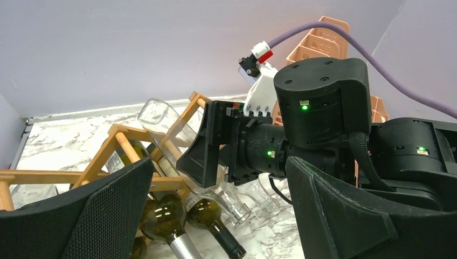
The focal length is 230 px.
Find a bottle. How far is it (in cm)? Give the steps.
Pixel: (162, 221)
Endpoints: (145, 236), (184, 222)
Size in pixels = sqrt((184 - 145)**2 + (236 - 222)**2) = 41 px
True size ~ 5.9 cm
Depth = focal length * true size / size in pixels = 230 * 5.9 / 41 = 33.1 cm
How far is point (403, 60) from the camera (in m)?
0.777
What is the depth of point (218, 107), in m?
0.251
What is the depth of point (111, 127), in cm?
36.4
